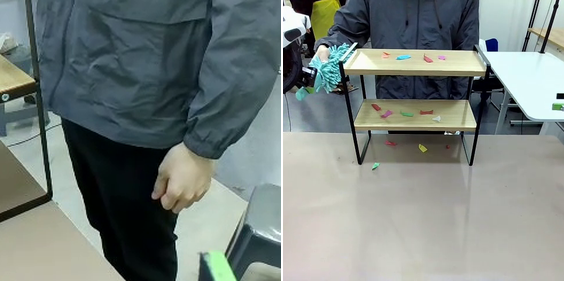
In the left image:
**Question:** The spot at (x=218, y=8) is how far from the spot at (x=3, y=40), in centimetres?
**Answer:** 185 cm.

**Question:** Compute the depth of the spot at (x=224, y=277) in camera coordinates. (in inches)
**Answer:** 5 in.

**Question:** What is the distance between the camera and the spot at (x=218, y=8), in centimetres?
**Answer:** 49 cm.

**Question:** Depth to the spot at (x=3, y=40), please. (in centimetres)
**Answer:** 210 cm.

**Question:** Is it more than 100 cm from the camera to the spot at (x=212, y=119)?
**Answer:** No.

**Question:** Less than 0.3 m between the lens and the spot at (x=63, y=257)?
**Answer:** No.

